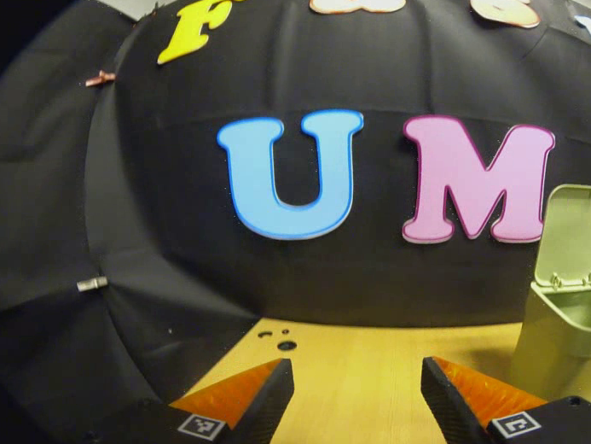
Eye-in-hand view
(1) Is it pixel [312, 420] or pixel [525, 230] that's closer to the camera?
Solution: pixel [312, 420]
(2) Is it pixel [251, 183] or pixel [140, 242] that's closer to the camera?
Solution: pixel [251, 183]
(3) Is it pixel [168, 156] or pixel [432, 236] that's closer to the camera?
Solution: pixel [432, 236]
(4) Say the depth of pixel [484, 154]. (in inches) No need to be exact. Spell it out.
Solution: eighteen inches
